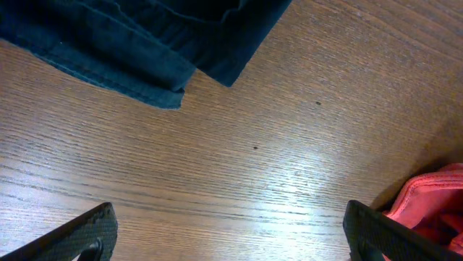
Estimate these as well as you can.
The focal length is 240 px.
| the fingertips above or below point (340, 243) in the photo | above |
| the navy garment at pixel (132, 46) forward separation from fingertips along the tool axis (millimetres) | 35 |
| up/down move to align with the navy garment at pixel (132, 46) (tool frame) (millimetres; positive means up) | 61 |
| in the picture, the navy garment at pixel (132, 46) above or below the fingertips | above |
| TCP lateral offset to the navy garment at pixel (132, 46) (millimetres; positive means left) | 42 |
